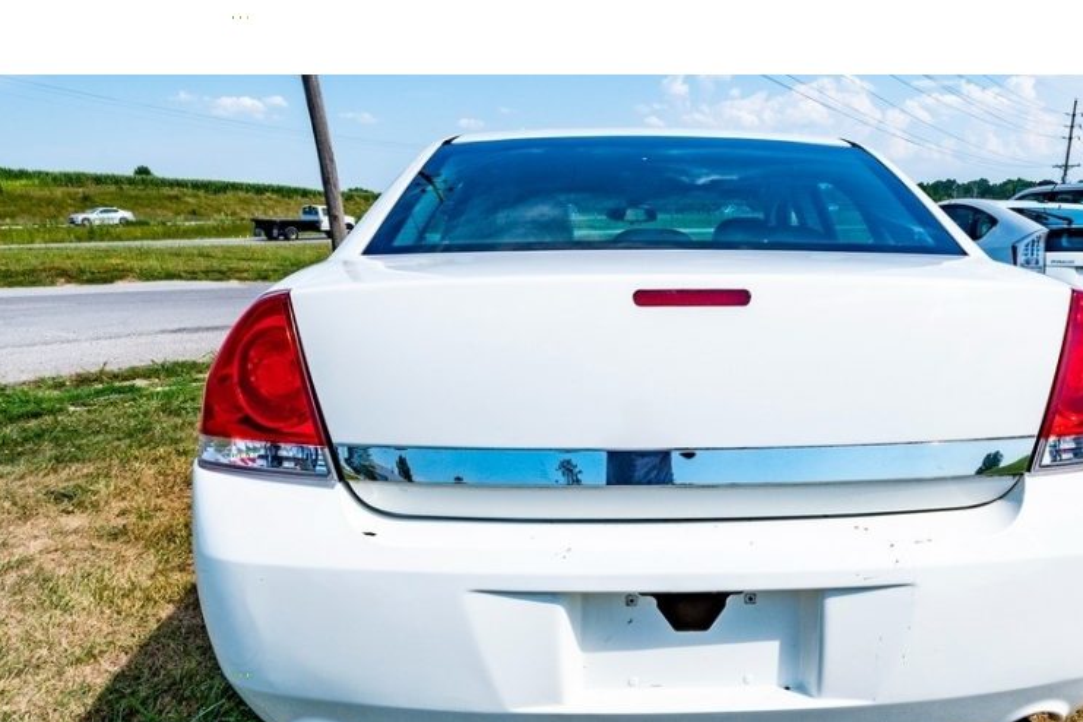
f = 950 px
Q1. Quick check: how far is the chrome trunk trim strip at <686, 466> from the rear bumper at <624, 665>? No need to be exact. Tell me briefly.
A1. My estimate is 0.4 meters.

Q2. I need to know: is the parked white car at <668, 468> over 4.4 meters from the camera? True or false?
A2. false

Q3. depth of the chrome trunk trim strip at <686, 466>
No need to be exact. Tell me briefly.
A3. Maybe 1.8 meters.

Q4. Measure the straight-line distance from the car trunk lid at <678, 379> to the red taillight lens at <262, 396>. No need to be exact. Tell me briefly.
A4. About 0.8 meters apart.

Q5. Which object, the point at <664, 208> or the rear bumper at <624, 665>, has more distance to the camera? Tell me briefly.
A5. The point at <664, 208> lies farther out.

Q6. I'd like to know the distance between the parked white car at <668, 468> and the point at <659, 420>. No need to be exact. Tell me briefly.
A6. ~0.1 meters

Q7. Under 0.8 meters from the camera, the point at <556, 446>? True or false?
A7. false

